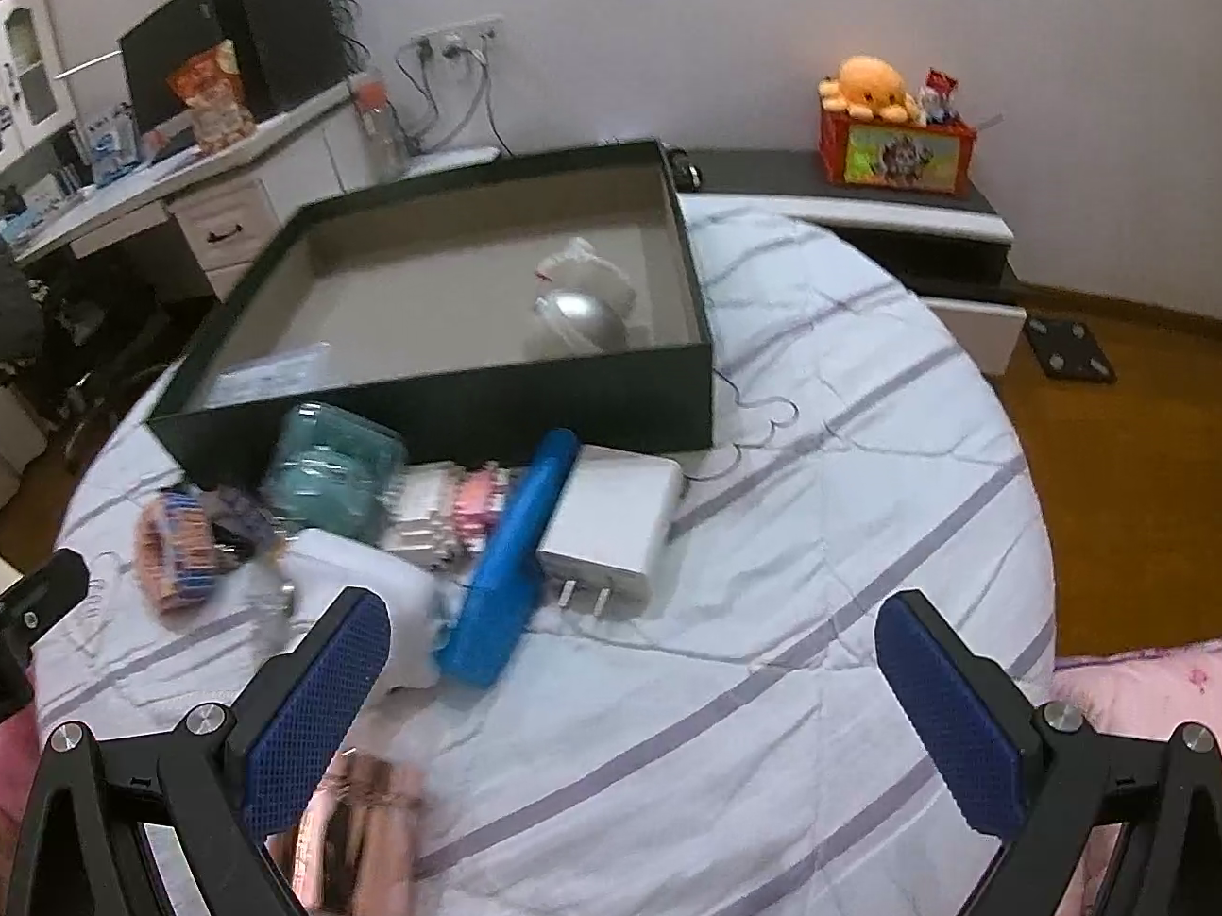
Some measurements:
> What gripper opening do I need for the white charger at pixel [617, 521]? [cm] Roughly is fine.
4 centimeters
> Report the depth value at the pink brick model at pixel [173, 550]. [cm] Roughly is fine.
19 centimeters
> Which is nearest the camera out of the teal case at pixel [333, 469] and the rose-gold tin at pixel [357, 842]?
the rose-gold tin
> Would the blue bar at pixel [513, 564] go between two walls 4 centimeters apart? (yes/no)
yes
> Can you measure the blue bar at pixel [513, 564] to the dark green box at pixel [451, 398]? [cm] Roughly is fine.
7 centimeters
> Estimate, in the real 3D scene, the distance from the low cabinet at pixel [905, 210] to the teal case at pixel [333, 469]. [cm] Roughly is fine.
115 centimeters
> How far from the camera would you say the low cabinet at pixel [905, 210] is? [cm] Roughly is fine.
102 centimeters
